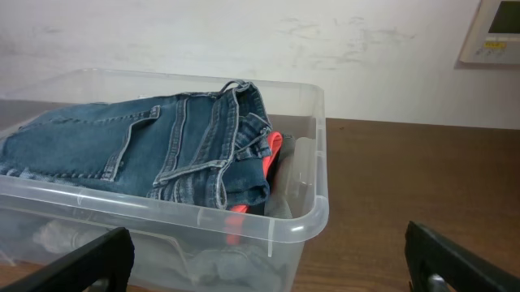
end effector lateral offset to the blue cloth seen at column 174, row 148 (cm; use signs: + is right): -8.7
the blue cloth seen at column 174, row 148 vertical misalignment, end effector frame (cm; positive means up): -4.5
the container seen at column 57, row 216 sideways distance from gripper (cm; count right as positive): -16.4
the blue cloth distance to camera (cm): 27.2
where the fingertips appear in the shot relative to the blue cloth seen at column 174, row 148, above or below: below
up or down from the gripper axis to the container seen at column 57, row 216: down
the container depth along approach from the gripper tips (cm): 9.7
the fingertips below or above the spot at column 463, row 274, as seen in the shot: above
